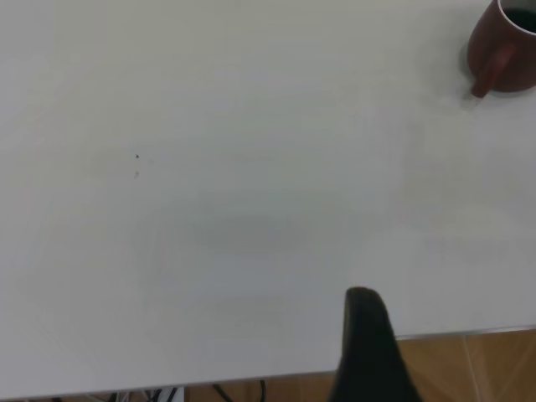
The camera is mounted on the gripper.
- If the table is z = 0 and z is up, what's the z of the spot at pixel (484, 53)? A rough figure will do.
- About 4 centimeters
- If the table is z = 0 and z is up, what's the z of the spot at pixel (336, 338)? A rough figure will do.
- About 0 centimeters
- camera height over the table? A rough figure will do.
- About 47 centimeters
